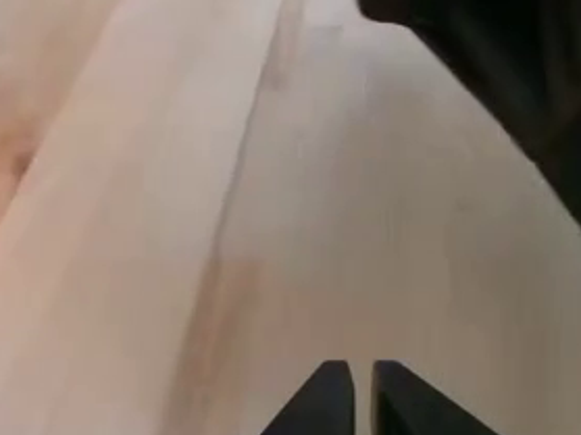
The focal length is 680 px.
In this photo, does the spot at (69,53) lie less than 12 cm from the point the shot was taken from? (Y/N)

N.

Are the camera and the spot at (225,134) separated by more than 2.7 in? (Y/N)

Y.

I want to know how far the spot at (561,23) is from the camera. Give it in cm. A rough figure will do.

About 8 cm from the camera.

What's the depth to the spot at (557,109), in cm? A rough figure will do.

Its depth is about 8 cm.

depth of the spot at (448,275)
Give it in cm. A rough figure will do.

The camera is 14 cm from the spot at (448,275).

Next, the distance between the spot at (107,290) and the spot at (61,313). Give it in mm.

approx 10 mm

